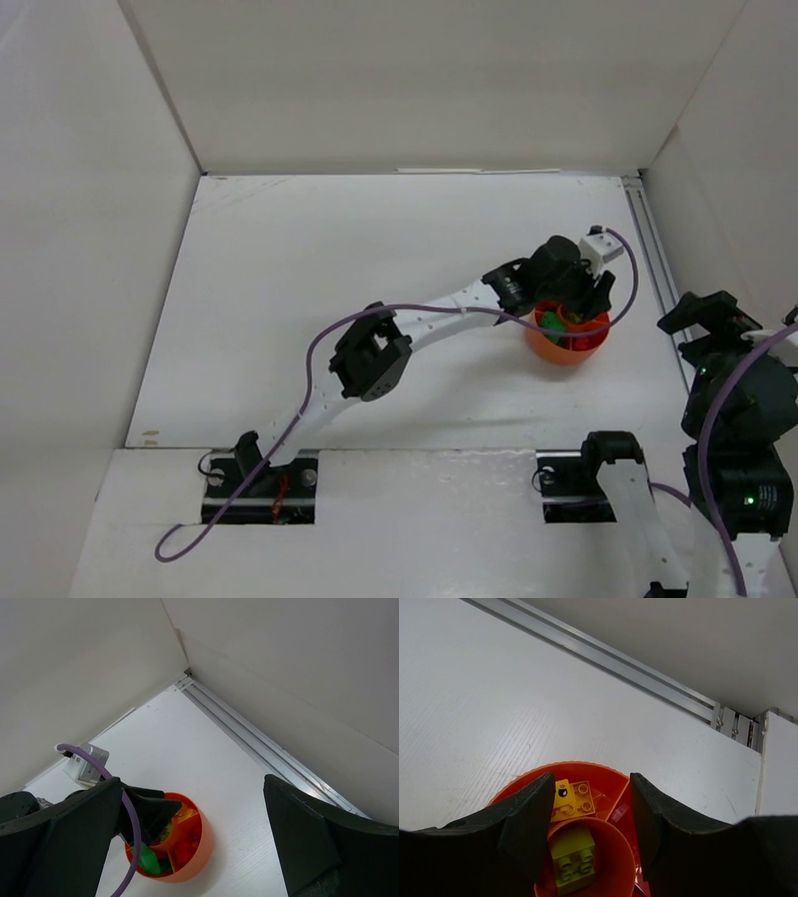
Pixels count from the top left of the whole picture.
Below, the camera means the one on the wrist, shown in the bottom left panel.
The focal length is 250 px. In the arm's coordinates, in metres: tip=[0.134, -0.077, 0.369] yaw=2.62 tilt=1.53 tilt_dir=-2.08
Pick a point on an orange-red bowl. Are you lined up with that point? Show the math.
Orange-red bowl: at (194, 863)
Where the gripper would land if it went straight down: (266, 881)
Gap right in the image ≈ -0.102 m
Gap up in the image ≈ 0.020 m
Image right, in the arm's axes = (cos(yaw), sin(yaw)) = (cos(2.62), sin(2.62)) = (-0.867, 0.498)
Image up, in the arm's axes = (-sin(yaw), cos(yaw)) = (-0.498, -0.867)
Move = gap right × image right + gap up × image up = -0.102 × (-0.867, 0.498) + 0.020 × (-0.498, -0.867) = (0.078, -0.068) m
Goal = tip + move = (0.134, -0.077) + (0.078, -0.068) = (0.212, -0.145) m
Distance to move = √(0.078² + (-0.068)²) = 0.103 m
Lined up (within 0.02 m)? 0.103 ≥ 0.02, so no
